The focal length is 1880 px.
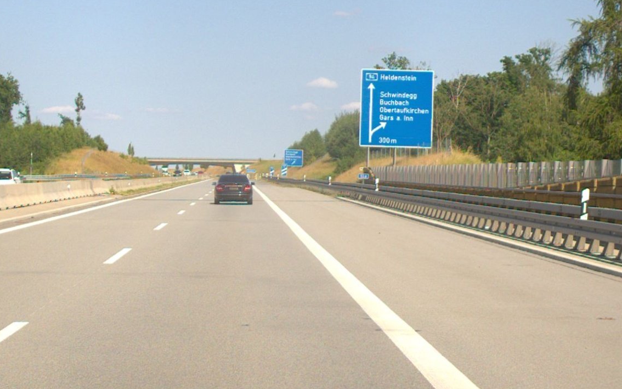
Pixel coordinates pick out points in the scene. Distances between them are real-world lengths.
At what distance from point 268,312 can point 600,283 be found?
704 centimetres

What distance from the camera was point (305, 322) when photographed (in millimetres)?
18524

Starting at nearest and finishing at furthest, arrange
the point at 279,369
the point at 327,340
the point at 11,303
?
the point at 279,369 → the point at 327,340 → the point at 11,303

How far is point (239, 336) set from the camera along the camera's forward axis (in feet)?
55.5

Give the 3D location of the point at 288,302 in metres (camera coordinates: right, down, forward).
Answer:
(-0.25, 1.21, 21.29)

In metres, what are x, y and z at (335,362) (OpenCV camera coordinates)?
(0.19, 1.32, 14.85)

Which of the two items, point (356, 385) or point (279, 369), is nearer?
point (356, 385)

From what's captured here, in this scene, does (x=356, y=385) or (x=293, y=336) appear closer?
(x=356, y=385)

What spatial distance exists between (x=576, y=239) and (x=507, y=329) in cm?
2030

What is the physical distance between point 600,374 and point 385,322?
4.77 metres

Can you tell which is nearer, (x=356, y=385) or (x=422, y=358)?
(x=356, y=385)

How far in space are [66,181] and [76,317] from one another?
58452 millimetres

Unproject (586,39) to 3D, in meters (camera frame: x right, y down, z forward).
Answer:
(9.80, -5.49, 67.25)

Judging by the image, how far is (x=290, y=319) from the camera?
1903 cm

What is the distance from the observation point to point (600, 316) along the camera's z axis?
19592 millimetres

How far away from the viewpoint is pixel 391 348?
628 inches

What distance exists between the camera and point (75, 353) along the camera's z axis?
1526 centimetres

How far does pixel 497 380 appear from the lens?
536 inches

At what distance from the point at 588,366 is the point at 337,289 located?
9.24 metres

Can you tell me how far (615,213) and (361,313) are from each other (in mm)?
14392

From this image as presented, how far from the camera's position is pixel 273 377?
45.0 ft

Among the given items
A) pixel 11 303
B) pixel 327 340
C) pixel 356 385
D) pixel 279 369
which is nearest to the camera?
pixel 356 385

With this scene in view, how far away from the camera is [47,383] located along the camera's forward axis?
1307 cm
